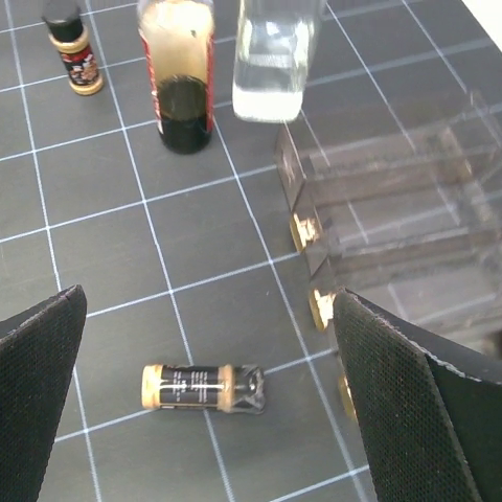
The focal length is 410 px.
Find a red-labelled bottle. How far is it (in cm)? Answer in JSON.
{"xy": [177, 28], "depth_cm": 32.9}
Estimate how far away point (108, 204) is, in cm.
45.6
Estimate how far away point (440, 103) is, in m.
0.514
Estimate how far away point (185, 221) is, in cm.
44.9
